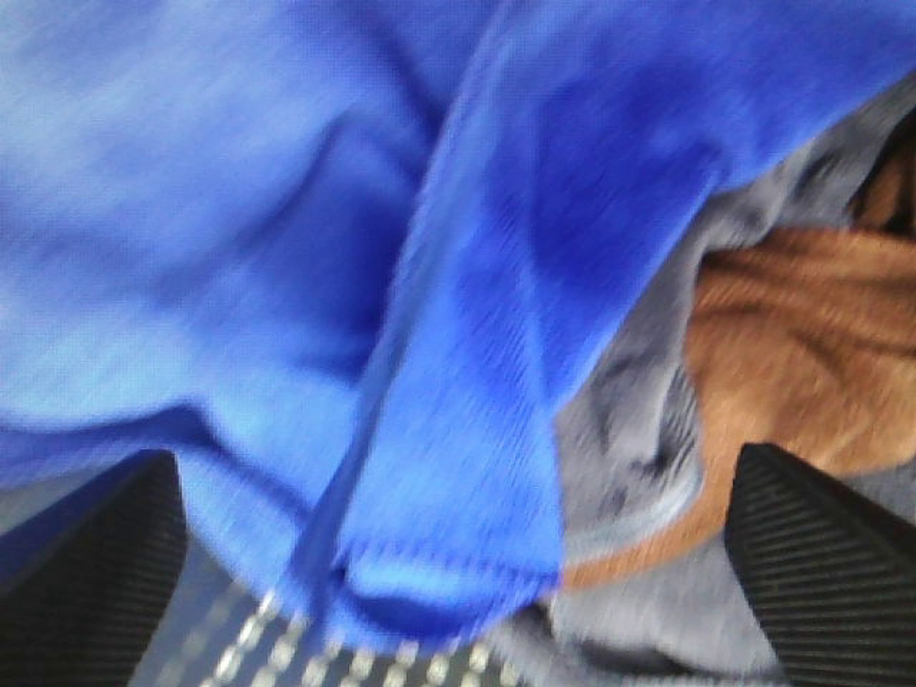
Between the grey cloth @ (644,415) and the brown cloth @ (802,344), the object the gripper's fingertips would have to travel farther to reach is the brown cloth.
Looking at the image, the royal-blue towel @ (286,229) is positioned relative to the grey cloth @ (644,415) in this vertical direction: up.
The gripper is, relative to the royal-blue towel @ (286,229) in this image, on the right.
